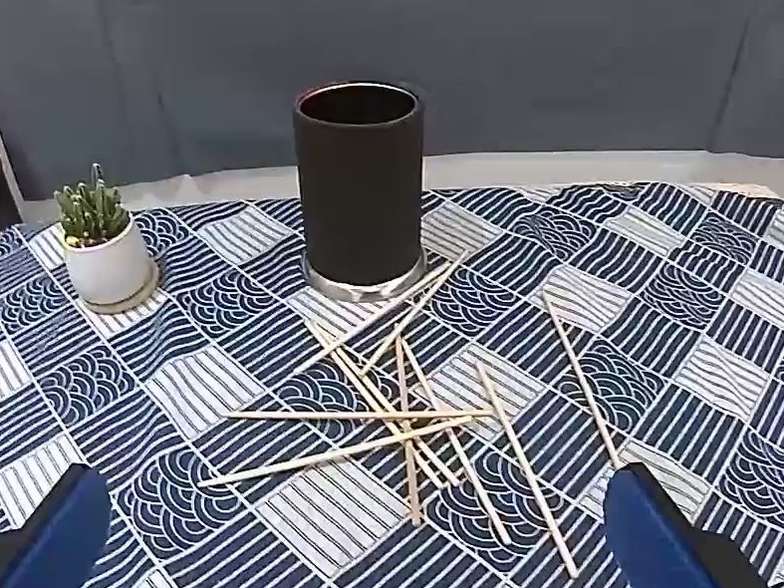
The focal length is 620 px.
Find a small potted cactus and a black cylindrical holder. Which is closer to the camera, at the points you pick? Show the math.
Small potted cactus: at (109, 262), depth ≈ 50.6 cm
Black cylindrical holder: at (358, 136), depth ≈ 44.6 cm
Compare the depths: 44.6 < 50.6
Answer: black cylindrical holder
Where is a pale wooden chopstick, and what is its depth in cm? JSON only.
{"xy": [485, 379], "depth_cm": 45.5}
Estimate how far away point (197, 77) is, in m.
0.639
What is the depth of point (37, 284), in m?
0.579
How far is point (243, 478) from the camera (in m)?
0.397
